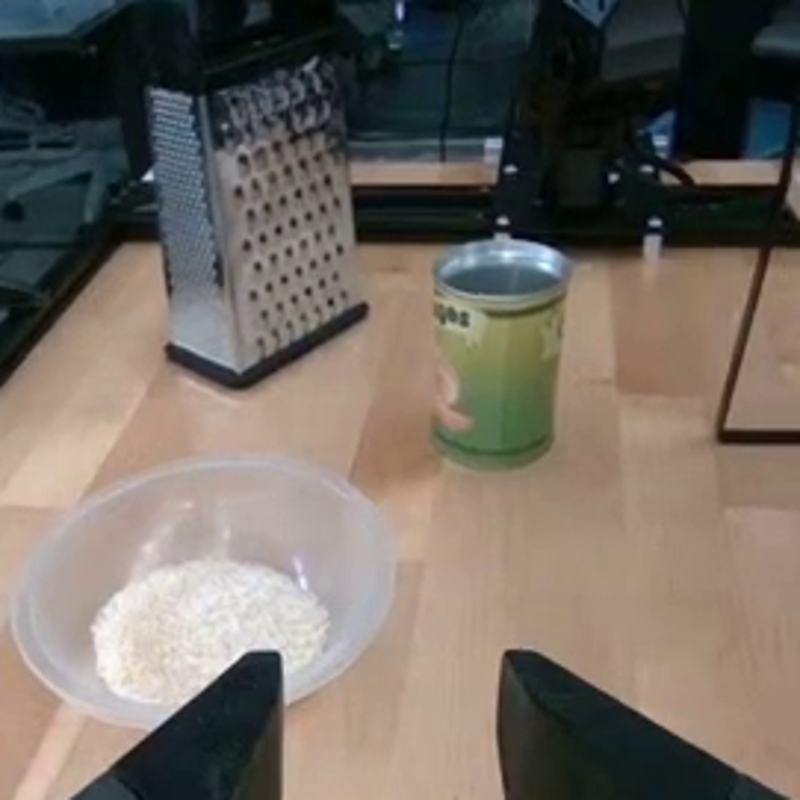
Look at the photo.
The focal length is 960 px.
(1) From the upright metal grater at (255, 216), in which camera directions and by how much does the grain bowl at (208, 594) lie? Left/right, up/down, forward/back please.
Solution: Left: 16 millimetres, down: 209 millimetres and back: 119 millimetres
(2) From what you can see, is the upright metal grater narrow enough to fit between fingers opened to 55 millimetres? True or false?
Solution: False
